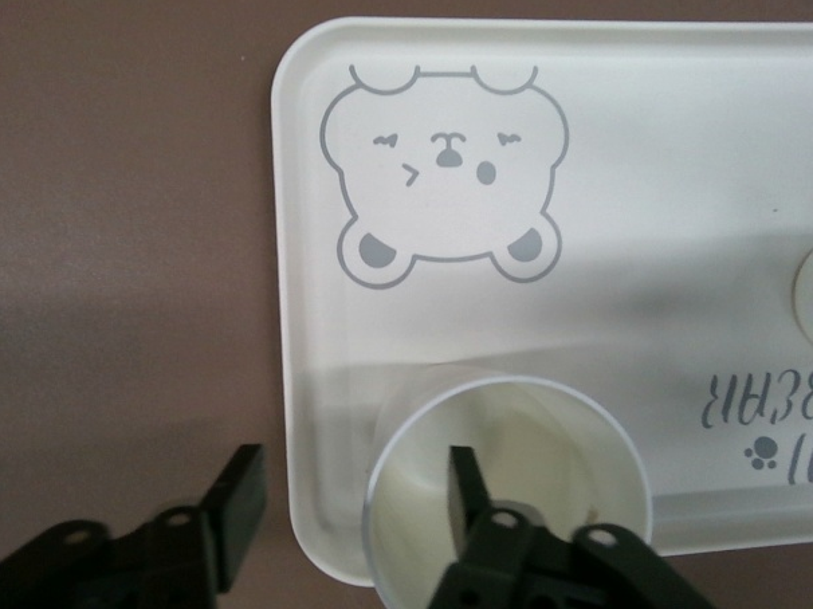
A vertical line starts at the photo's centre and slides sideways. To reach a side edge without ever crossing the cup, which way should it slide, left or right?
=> Left
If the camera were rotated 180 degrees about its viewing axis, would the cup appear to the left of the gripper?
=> Yes
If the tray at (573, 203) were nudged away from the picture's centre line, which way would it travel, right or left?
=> Right
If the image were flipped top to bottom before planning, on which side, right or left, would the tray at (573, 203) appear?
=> Right
